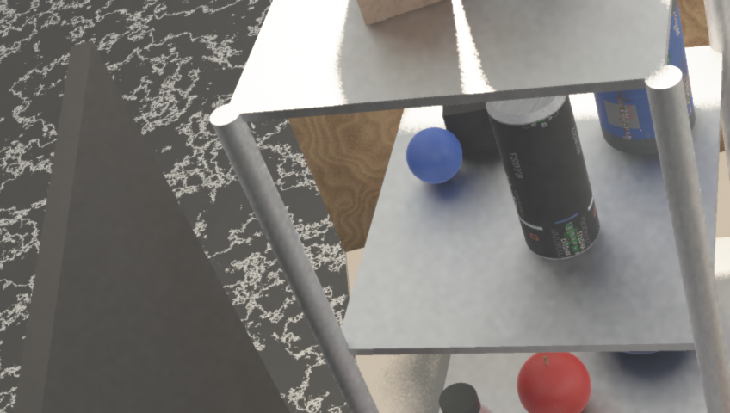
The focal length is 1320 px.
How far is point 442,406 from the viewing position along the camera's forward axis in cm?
100.6

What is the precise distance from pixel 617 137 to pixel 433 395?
31.3 centimetres

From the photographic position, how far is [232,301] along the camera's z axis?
2508 mm

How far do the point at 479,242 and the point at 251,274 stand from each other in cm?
162.5

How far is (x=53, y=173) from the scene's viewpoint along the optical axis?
1.020 metres

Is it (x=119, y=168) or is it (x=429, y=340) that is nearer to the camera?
(x=429, y=340)

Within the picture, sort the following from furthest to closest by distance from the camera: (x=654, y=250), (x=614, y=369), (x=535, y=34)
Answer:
(x=614, y=369)
(x=654, y=250)
(x=535, y=34)

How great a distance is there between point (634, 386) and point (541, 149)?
330mm

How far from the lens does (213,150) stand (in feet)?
9.408

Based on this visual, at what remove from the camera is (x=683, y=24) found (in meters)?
1.229

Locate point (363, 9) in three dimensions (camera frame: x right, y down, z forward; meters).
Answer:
(-0.001, -0.118, 0.791)

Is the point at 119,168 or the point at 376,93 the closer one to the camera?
the point at 376,93

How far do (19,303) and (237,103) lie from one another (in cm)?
202.2

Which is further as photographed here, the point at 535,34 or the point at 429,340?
the point at 429,340

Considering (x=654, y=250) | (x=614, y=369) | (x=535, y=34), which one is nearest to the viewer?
(x=535, y=34)

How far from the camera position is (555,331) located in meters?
0.873

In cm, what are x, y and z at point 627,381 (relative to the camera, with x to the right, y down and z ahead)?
(21.9, 14.6, 109.9)

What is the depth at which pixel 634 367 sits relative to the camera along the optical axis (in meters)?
1.108

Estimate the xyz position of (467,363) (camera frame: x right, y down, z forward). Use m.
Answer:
(0.090, 0.138, 1.163)

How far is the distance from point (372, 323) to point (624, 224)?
0.621 feet

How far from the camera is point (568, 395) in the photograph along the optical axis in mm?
1054

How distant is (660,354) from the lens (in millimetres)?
1110

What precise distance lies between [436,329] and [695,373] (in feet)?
0.958
